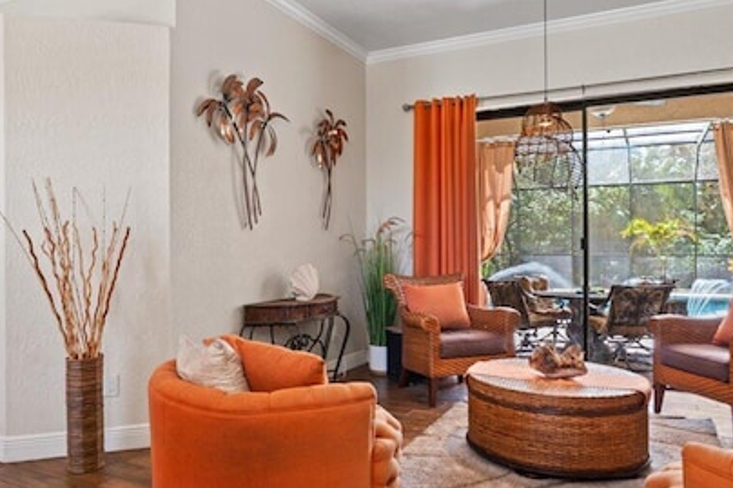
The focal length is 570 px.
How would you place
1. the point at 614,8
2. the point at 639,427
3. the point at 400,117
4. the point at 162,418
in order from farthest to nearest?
the point at 400,117
the point at 614,8
the point at 639,427
the point at 162,418

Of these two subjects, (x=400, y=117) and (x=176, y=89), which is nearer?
(x=176, y=89)

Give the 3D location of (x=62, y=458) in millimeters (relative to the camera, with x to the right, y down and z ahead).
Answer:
(-1747, 1226, 3142)

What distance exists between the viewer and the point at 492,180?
18.2 feet

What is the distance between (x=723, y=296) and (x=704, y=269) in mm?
251

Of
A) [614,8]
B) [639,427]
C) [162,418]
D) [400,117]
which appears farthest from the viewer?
[400,117]

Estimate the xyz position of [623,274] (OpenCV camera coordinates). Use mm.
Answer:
(2228, 267, 5163)

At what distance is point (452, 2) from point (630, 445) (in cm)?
341

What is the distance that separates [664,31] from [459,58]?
1.67m

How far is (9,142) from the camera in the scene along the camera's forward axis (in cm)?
310

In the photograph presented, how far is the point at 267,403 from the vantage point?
2022 millimetres

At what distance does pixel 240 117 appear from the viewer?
3.90 m

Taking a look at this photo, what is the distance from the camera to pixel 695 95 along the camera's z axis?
4801 millimetres

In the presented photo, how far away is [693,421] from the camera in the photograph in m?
3.98

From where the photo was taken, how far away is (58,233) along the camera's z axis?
3175 mm

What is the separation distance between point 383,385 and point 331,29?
314 centimetres

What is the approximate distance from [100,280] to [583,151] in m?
4.10

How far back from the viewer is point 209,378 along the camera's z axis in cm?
222

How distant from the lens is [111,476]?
9.53ft

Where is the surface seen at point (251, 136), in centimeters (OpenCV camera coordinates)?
(-84, -77, 403)

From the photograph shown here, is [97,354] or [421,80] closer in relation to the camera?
[97,354]

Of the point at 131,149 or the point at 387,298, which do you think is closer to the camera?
the point at 131,149

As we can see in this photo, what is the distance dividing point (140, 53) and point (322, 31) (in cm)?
203
